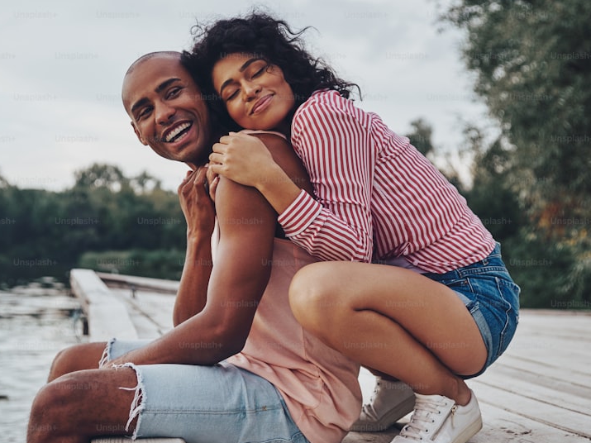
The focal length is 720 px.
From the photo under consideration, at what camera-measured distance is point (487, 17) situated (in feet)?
33.8

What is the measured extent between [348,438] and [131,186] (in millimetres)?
61594

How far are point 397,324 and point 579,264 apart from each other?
910 centimetres

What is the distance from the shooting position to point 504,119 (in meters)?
8.89

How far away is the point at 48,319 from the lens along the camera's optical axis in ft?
34.0

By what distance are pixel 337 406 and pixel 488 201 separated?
17053 millimetres

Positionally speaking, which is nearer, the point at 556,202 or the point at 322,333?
the point at 322,333

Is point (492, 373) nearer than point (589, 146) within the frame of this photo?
Yes

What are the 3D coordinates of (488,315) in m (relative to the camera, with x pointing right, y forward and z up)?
(0.51, 1.90, -0.25)

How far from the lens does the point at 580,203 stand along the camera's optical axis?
28.5 feet

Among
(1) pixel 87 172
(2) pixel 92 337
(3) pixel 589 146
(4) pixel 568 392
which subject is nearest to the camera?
(4) pixel 568 392

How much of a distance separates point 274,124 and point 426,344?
0.72 m

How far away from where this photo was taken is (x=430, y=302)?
1773 millimetres

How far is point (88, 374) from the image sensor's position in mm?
1618

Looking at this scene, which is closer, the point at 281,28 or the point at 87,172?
the point at 281,28

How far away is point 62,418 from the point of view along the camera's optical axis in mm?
1555

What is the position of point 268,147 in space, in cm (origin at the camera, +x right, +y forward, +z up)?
(-7, 182, 19)

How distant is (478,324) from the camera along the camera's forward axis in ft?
6.15

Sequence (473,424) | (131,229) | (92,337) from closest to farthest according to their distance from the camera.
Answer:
(473,424) < (92,337) < (131,229)

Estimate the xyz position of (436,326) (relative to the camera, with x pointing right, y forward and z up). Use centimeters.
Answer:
(35, 179, -26)

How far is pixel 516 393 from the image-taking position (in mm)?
2776

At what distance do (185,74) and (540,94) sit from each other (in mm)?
7136

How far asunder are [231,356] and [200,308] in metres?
0.40
